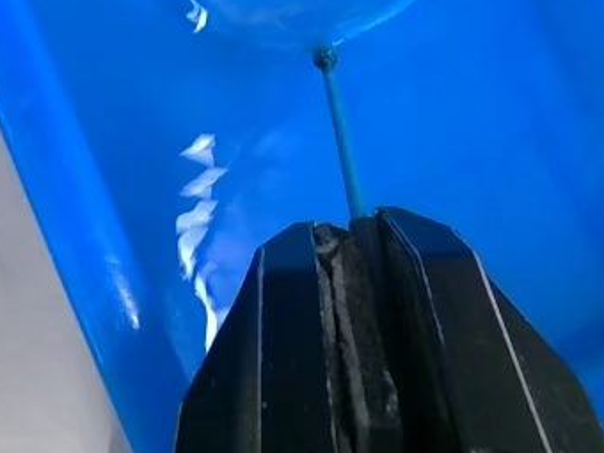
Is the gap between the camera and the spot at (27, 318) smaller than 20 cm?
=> Yes.
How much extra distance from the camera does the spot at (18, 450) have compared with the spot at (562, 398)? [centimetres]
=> 9.9 cm.
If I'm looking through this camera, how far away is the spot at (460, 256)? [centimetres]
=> 7.4 cm.
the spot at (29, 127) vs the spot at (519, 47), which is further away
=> The spot at (519, 47).
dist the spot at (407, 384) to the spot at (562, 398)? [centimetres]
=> 1.5 cm.
